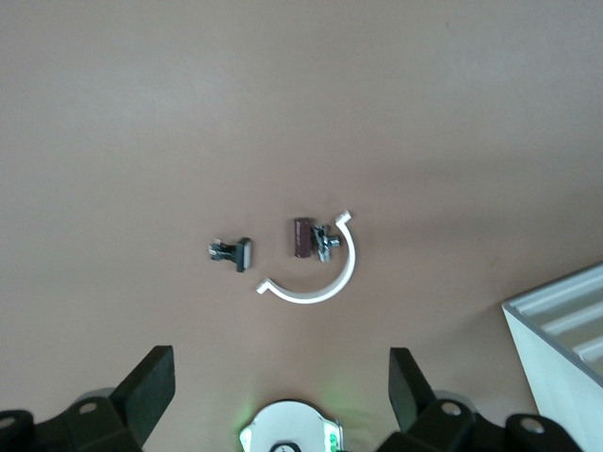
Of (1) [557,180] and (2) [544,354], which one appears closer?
(2) [544,354]

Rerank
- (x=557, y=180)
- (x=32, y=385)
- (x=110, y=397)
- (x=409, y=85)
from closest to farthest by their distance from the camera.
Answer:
(x=110, y=397) < (x=409, y=85) < (x=557, y=180) < (x=32, y=385)

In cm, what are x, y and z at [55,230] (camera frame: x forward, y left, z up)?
(59.2, 40.8, 0.0)

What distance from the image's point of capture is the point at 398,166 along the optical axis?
0.573m

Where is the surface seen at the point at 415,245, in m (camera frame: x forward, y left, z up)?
(0.609, -0.184, -0.026)

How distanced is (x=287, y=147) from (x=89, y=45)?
31.6cm

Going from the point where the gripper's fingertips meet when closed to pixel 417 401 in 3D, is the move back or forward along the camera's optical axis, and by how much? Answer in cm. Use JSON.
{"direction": "back", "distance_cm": 4.9}

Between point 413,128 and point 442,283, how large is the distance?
0.269 m

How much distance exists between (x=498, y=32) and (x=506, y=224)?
0.962 ft

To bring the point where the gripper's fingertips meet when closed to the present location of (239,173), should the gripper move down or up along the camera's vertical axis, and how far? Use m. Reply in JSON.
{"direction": "up", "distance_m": 0.150}

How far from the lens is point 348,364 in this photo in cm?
67.1

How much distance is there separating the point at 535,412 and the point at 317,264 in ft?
1.749

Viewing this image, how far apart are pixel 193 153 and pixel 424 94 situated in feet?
1.185

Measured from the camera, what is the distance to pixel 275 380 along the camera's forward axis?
678 mm

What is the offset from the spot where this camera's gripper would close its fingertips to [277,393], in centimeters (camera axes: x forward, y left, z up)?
(52.1, 4.1, -24.5)

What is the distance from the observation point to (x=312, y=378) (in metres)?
0.677

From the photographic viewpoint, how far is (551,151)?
0.571 metres

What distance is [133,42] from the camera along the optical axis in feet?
1.702

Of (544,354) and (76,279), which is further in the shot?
(76,279)

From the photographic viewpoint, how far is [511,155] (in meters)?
0.572

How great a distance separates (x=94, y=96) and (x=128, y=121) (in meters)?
0.058

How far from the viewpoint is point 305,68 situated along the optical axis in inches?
20.94

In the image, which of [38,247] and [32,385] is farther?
[32,385]

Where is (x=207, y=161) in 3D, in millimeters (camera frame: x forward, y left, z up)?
(566, 150, 106)

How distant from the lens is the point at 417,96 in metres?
0.545

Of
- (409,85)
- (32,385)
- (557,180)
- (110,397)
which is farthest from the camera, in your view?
(32,385)

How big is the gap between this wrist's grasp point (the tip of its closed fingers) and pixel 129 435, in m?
0.085
